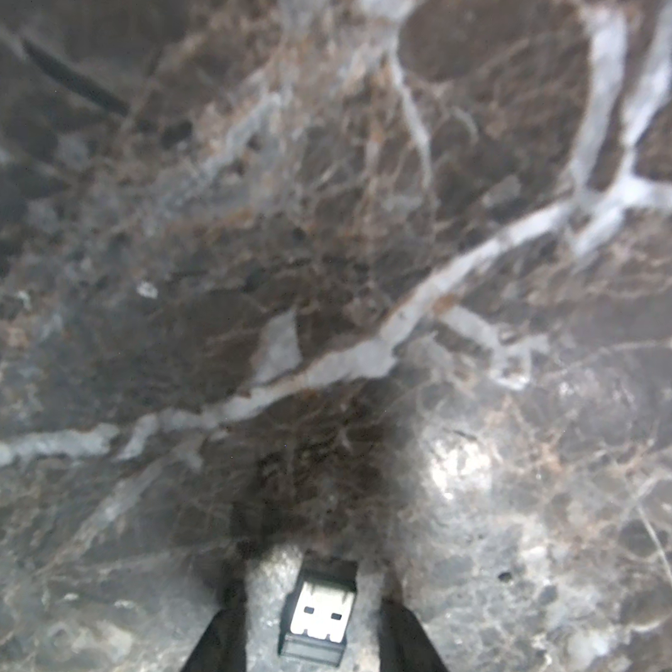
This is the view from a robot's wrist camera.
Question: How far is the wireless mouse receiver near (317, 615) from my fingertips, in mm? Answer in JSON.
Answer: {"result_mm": 8}

